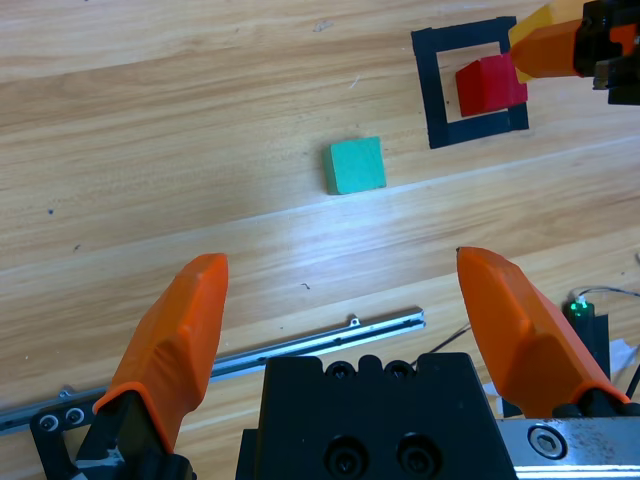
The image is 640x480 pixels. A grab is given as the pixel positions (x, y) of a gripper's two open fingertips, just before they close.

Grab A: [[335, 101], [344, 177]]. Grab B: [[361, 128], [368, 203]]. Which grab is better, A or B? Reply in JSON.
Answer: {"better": "B", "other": "finger_hits_object"}

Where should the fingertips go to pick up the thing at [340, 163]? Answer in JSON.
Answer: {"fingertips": [[342, 129], [355, 206]]}

